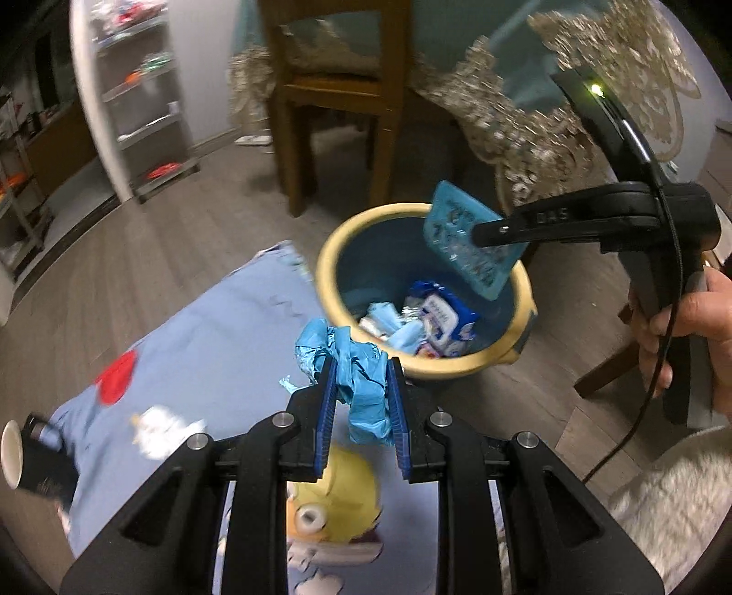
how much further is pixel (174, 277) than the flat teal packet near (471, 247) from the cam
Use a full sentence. The front-to-back separation from the flat teal packet near (471, 247) back to pixel (174, 277) is 17.4 in.
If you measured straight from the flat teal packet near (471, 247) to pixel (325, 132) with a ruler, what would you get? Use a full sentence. Measured point to point, the flat teal packet near (471, 247) and pixel (325, 132) are 53.3 in apart.
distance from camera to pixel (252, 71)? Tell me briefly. The camera is separated from pixel (252, 71) by 19.9 in.
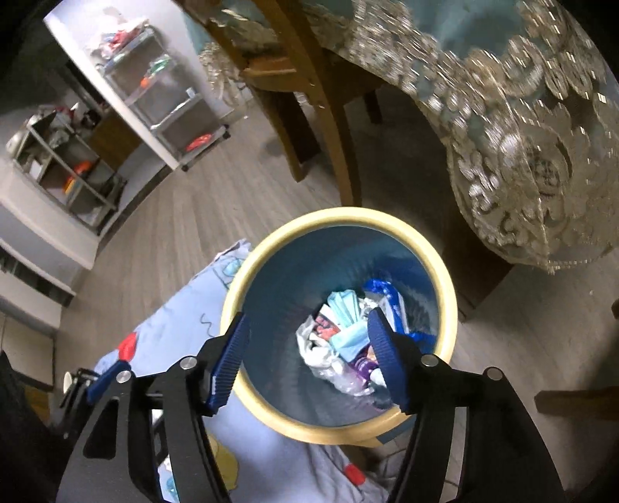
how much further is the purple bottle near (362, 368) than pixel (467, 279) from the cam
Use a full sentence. The front-to-back separation from pixel (467, 279) back to the purple bottle near (362, 368) is 3.0 in.
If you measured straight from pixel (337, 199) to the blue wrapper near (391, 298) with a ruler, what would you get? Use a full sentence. Measured point to point, pixel (337, 199) and the blue wrapper near (391, 298) are 15.5 in apart.
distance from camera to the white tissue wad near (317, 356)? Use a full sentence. The camera is separated from the white tissue wad near (317, 356) by 14.8 in.
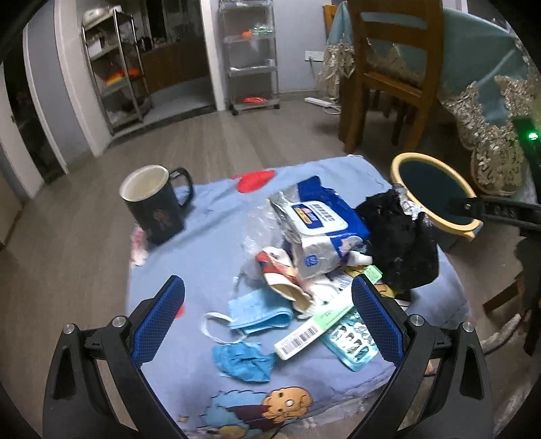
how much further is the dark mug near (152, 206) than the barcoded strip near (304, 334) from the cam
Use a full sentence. The front-to-back separation from the barcoded strip near (304, 334) back to the dark mug near (152, 206) is 3.8 in.
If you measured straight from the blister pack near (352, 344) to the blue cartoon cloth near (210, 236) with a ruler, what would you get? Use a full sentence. Measured point to point, the blister pack near (352, 344) and the blue cartoon cloth near (210, 236) are 10.5 in apart.
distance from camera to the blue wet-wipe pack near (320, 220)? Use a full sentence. The camera is separated from the blue wet-wipe pack near (320, 220) by 10.0 in.
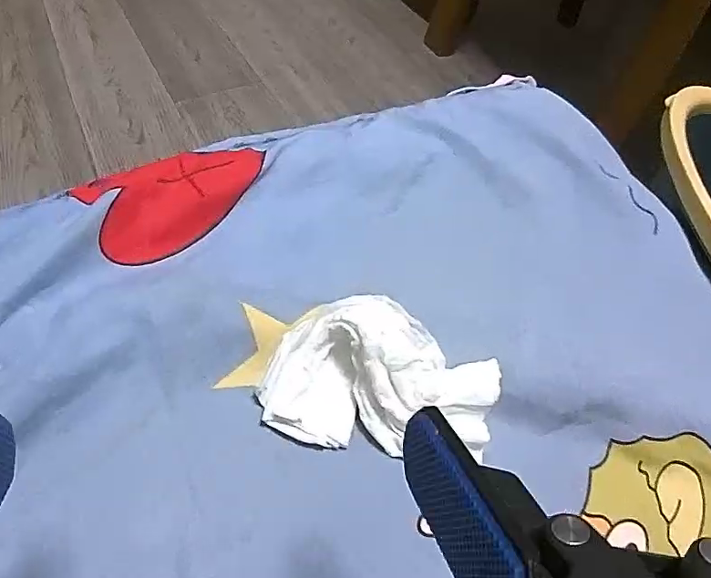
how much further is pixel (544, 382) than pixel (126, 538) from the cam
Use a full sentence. The front-to-back separation from pixel (126, 538) back to pixel (544, 382) is 2.6 in.
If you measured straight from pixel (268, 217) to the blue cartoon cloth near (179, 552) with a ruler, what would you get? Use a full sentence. Measured point to point, pixel (268, 217) and the blue cartoon cloth near (179, 552) are 5.8 in apart.
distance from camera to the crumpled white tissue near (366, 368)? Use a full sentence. The camera is separated from the crumpled white tissue near (366, 368) by 7.9 in.
